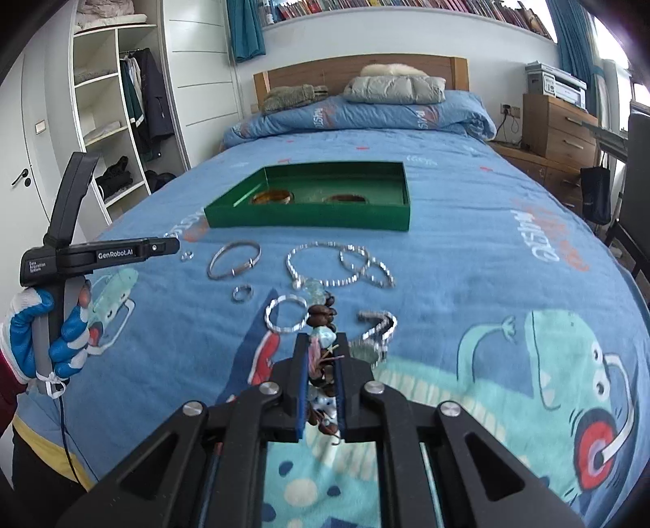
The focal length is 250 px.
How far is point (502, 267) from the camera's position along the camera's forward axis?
21.6cm

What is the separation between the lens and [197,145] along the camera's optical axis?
1405 mm

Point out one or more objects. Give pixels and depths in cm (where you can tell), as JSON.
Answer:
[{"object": "bead bracelet", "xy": [323, 315]}, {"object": "watch", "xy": [374, 331], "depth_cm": 18.3}]

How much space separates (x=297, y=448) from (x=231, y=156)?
43.74 inches

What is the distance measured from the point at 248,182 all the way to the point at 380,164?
262 mm

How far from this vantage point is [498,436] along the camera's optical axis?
0.103 m

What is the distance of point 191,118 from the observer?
128.0 centimetres

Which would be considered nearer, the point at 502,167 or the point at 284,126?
the point at 502,167

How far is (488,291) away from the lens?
0.644 ft

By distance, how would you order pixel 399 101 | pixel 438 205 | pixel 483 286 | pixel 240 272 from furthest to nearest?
1. pixel 399 101
2. pixel 438 205
3. pixel 240 272
4. pixel 483 286

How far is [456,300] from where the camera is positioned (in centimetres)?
19.6

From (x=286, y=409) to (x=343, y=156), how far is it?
0.691 metres

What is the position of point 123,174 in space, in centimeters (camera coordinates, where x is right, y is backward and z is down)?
(-117.8, -104.7, -59.3)

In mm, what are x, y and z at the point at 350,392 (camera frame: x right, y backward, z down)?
(9, -74, 38)

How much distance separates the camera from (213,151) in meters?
1.567

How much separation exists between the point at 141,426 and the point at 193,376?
0.234 feet

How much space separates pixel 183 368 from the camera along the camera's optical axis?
180mm
